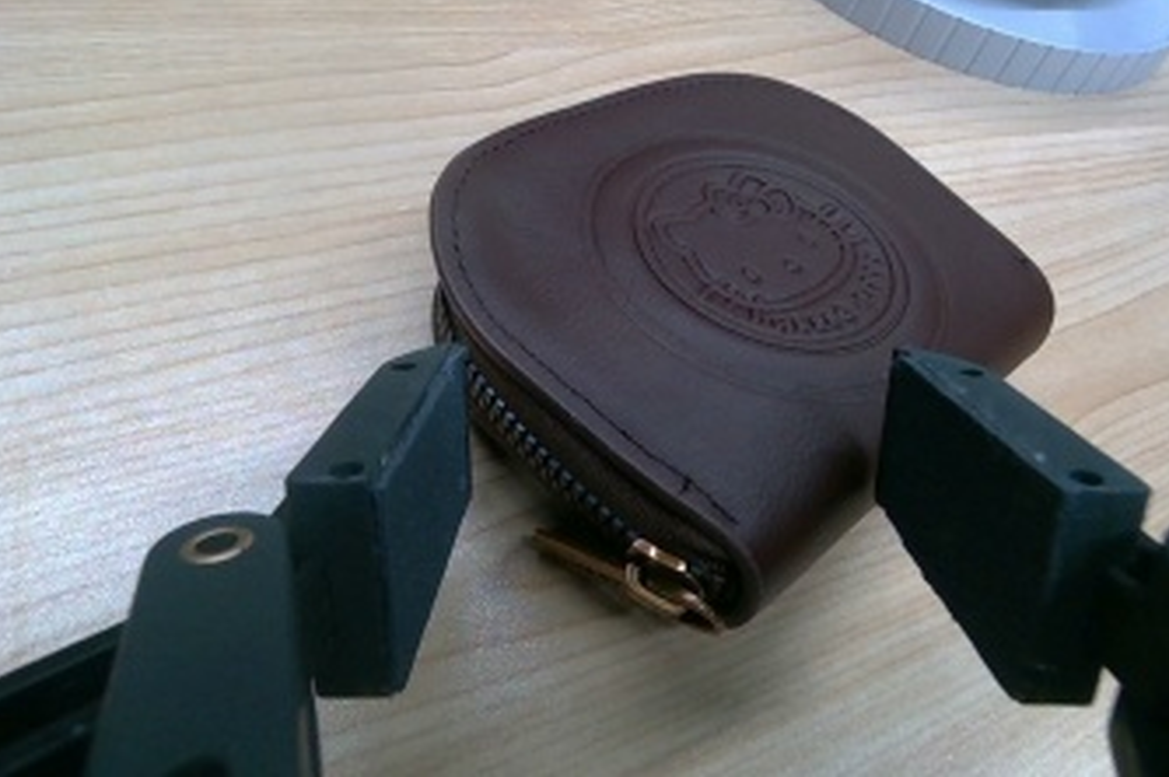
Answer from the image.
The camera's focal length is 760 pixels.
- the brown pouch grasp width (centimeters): 8
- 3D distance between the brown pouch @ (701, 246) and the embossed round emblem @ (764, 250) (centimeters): 1
